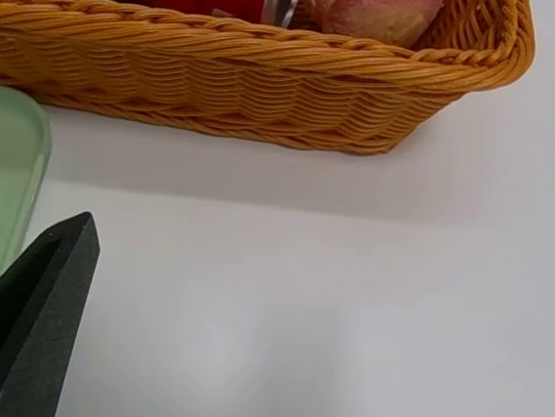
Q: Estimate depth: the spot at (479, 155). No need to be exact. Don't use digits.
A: fourteen inches
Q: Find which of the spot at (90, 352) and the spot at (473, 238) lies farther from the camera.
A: the spot at (473, 238)
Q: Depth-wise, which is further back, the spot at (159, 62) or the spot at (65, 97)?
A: the spot at (65, 97)
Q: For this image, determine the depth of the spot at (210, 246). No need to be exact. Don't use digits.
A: twelve inches
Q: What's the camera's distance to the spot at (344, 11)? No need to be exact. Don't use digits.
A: thirteen inches
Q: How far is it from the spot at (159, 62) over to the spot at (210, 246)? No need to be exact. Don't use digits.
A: three inches
